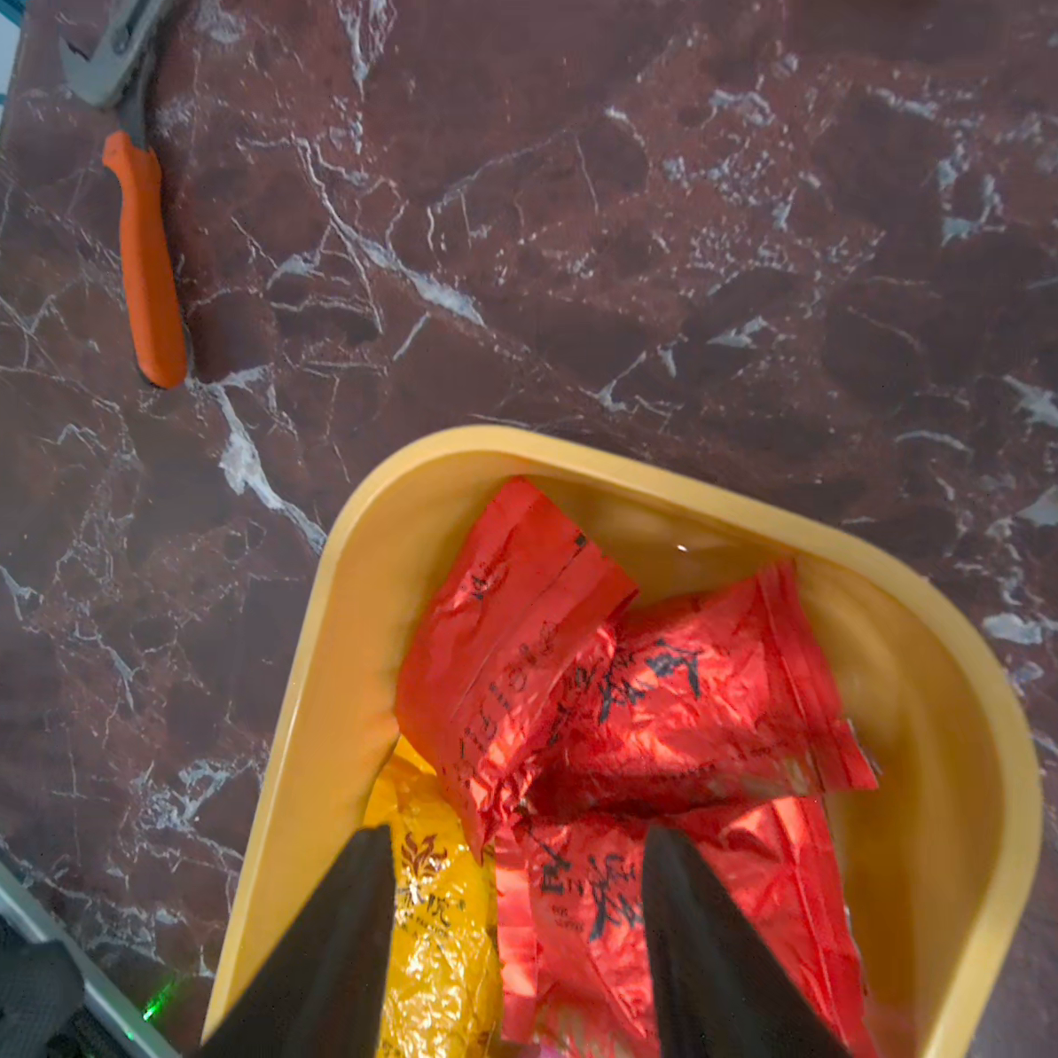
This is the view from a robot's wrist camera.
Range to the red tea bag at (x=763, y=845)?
132 mm

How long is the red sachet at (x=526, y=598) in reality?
80 mm

